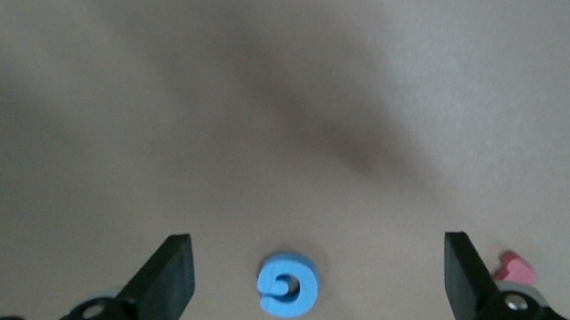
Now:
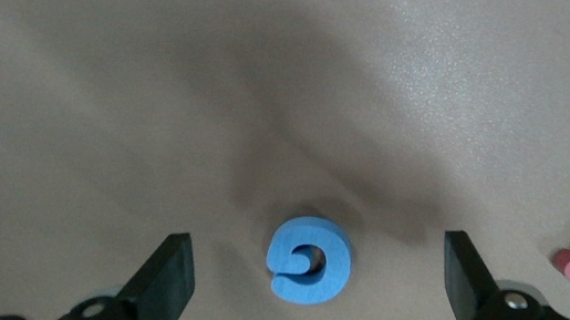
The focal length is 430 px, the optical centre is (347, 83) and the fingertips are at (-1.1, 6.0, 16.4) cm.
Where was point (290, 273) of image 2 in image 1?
[274, 294]
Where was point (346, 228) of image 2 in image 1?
[316, 263]
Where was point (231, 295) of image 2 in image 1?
[219, 313]
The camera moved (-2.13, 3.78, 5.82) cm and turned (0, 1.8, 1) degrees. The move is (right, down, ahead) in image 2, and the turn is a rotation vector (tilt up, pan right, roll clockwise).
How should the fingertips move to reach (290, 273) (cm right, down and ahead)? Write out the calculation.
In image 1: (274, 294)
Lens distortion: small, but the parallax is too slight for a reliable depth
Depth ≈ 16.2 cm
Right of the camera = (x - centre x) * depth / focal length = (290 - 347) * 16.2 / 430 = -2.1 cm
Down from the camera = (y - centre y) * depth / focal length = (273 - 83) * 16.2 / 430 = 7.2 cm
From the fingertips = (right, down, depth) - fingertips = (-2.1, 7.2, 16.2) - (-1.1, 6.0, 16.4) = (-1.0, 1.2, -0.2) cm
Between the fingers? maybe
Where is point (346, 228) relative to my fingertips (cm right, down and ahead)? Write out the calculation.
In image 1: (316, 263)
Lens distortion: small
With the camera's turn undone = (316, 263) rotated by (0, -1.8, -1) degrees = (306, 264)
Disparity in x = 306 - 346 = -40 px
Pixels from centre = 306 - 347 = -41 px
Depth = (focal length * move right - pixels from centre * move ahead) / disparity = (430 * (-2.13) - (-41) * 5.82) / (-40) = (-915.9 - (-238.62)) / (-40) = -677.28 / (-40) = 16.9 cm
Right of the camera = (x - centre x) * depth / focal length = (346 - 347) * 16.9 / 430 = 0.0 cm
Down from the camera = (y - centre y) * depth / focal length = (228 - 83) * 16.9 / 430 = 5.7 cm
From the fingertips = (right, down, depth) - fingertips = (0.0, 5.7, 16.9) - (-1.1, 6.0, 16.4) = (1.1, -0.3, 0.5) cm
Between the fingers? maybe
